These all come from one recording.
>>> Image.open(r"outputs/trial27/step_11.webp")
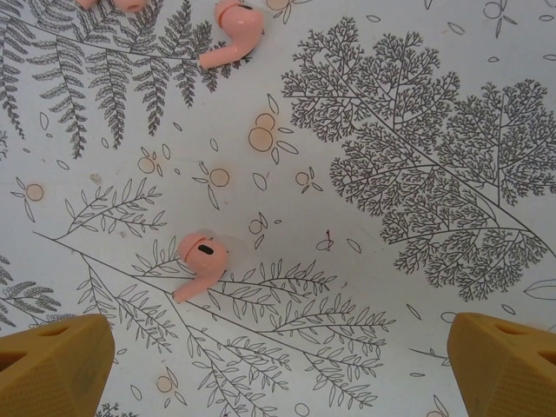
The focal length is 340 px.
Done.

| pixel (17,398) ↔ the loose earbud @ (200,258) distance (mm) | 80 |
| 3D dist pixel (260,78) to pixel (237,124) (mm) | 22 |
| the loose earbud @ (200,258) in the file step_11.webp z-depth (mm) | 140 |
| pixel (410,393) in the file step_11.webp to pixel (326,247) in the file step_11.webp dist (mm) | 71 |
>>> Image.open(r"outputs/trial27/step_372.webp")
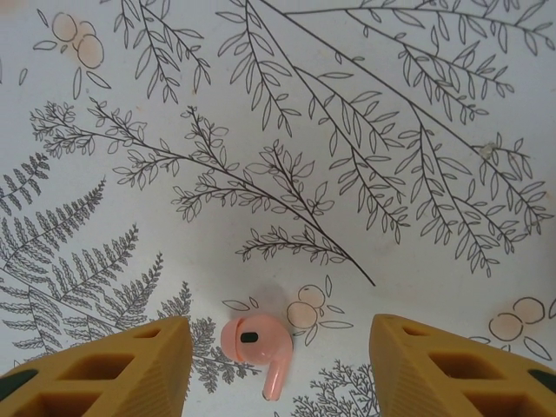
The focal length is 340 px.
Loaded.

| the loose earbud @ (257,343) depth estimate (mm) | 106 |
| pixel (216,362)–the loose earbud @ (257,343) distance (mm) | 26 |
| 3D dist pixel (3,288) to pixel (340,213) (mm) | 129 |
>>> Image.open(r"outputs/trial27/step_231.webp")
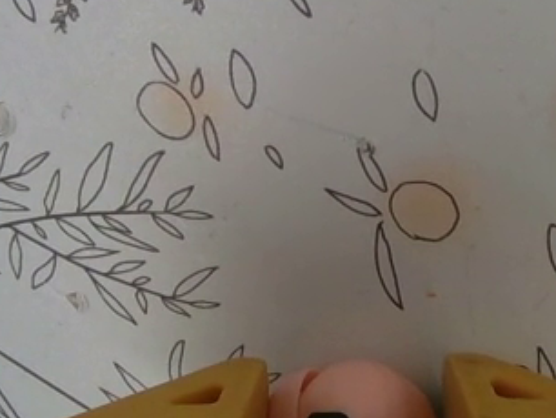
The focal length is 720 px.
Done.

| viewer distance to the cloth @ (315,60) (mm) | 82 |
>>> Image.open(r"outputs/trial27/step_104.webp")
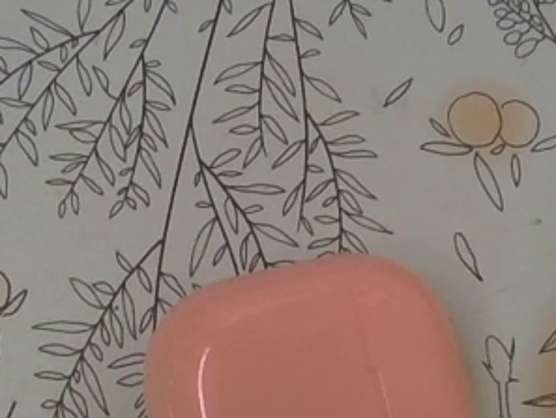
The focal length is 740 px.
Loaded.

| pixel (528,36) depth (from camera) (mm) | 136 |
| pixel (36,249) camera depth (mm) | 118 |
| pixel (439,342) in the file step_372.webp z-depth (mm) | 74 |
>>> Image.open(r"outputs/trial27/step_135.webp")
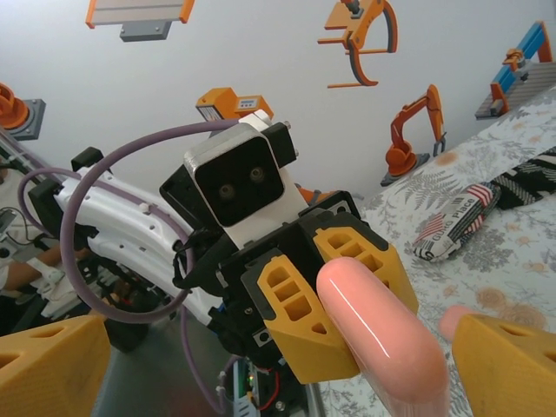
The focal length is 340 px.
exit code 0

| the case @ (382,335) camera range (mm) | 102 |
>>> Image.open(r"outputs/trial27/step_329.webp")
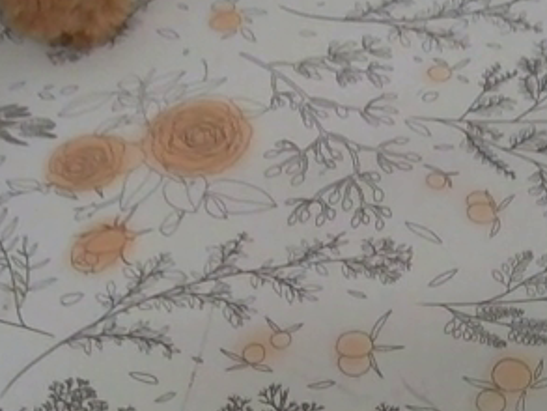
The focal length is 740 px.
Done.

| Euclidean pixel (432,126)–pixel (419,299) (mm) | 75 |
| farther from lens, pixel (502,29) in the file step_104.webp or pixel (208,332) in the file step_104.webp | pixel (502,29) in the file step_104.webp |
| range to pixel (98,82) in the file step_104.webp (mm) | 127 |
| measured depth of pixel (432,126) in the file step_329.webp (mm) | 272 |
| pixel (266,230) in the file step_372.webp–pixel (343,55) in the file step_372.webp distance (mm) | 55 |
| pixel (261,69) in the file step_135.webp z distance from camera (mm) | 643 |
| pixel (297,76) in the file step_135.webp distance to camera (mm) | 658 |
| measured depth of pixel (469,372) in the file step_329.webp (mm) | 211 |
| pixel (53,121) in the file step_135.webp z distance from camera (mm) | 637 |
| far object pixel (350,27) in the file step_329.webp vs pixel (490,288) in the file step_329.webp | pixel (350,27) in the file step_329.webp |
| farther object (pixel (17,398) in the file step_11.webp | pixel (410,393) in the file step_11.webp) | pixel (410,393) in the file step_11.webp |
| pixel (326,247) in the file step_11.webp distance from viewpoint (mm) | 145 |
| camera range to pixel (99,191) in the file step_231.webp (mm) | 98 |
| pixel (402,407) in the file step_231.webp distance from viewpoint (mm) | 91 |
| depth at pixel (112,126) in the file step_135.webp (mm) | 655 |
